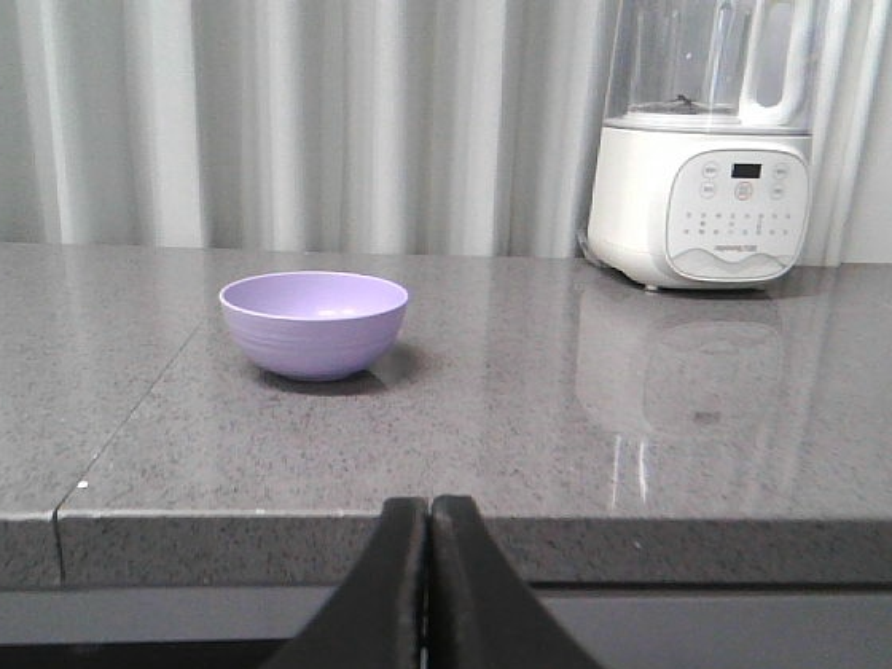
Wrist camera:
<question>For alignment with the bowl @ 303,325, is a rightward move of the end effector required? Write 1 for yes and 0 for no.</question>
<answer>0</answer>
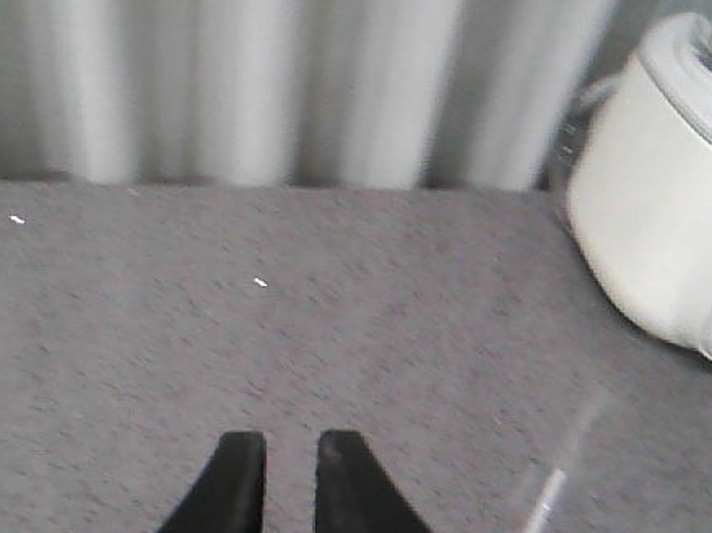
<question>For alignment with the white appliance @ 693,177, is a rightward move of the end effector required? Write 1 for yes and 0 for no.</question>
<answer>1</answer>
